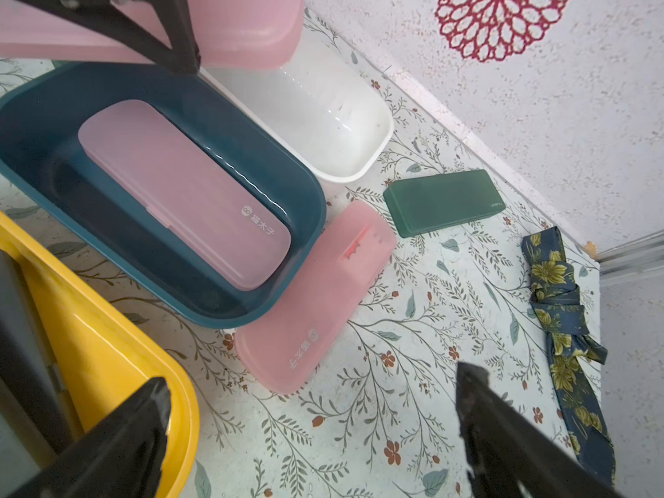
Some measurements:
With columns numbered from the left edge, is the column shift that would bring the pink pencil case at pixel (191, 195) to the centre positive or negative?

positive

If you cut the photo in half but wanted to keep the pink pencil case at pixel (191, 195), which half would you throw away, left or right?

right

Which thirds line would the blue bin at pixel (31, 125) have to cross the centre of the frame to reach: right or left?

right

If you stood in front of the camera looking at it, would the blue bin at pixel (31, 125) be on your left?

no

